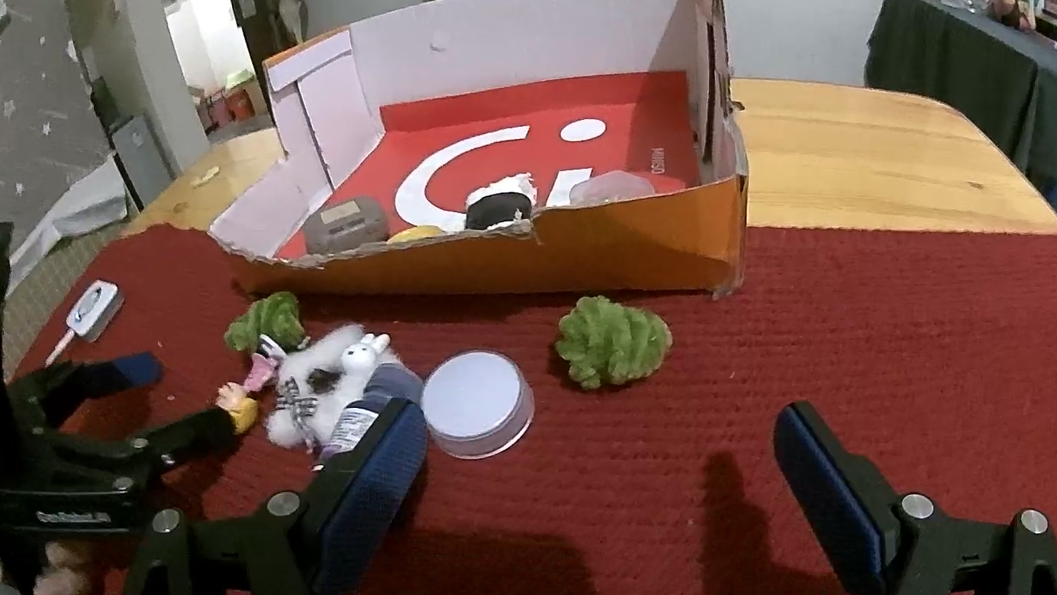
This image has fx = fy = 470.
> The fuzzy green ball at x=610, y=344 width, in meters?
0.033 meters
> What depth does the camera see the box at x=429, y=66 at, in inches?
12.4 inches from the camera.
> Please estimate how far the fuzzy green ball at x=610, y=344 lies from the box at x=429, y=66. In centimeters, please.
About 28.0 centimeters.
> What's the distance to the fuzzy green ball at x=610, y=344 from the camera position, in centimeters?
14.4 centimeters.
